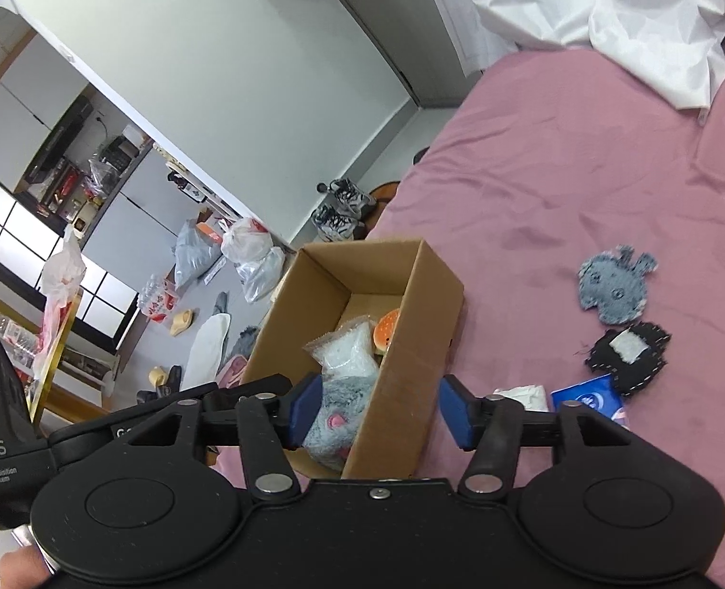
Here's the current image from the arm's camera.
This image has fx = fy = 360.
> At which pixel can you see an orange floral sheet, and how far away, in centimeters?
not in view
> Where in the image can you see any box?
column 408, row 361
> Find the distance between the spot at pixel column 628, row 471 and the camera. Report lengths in centimeters. Just the number.
5
> Depth-wise, the spot at pixel column 131, row 356 or the spot at pixel column 127, row 52: which comes first?
spot at pixel column 127, row 52
